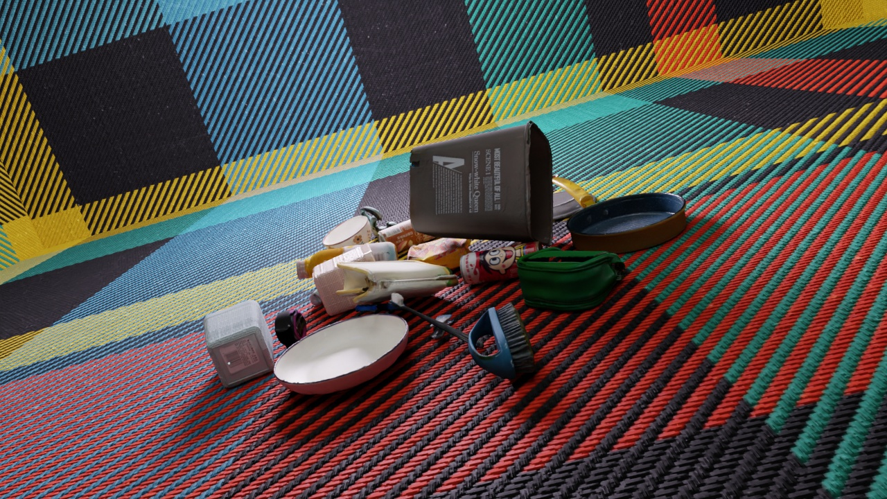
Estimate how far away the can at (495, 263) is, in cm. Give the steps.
Endpoints: (459, 262), (540, 248)
True size ≈ 13.4 cm
Size in the image = sqrt((540 - 459)^2 + (262 - 248)^2) = 82 px
Focal length ≈ 640 px
Distance from the camera = focal length * true size / size in the image = 640 * 13.4 / 82 = 104.6 cm
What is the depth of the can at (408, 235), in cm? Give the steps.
Endpoints: (378, 232), (433, 238)
True size ≈ 12.1 cm
Size in the image = sqrt((433 - 378)^2 + (238 - 232)^2) = 55 px
Distance from the camera = focal length * true size / size in the image = 640 * 12.1 / 55 = 140.8 cm
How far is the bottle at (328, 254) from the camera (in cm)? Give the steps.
Endpoints: (296, 268), (395, 247)
True size ≈ 19.1 cm
Size in the image = sqrt((395 - 296)^2 + (268 - 247)^2) = 101 px
Distance from the camera = focal length * true size / size in the image = 640 * 19.1 / 101 = 121.0 cm
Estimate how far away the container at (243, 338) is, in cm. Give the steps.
Endpoints: (226, 308), (254, 378)
True size ≈ 11.6 cm
Size in the image = sqrt((254 - 226)^2 + (378 - 308)^2) = 75 px
Distance from the camera = focal length * true size / size in the image = 640 * 11.6 / 75 = 99.0 cm
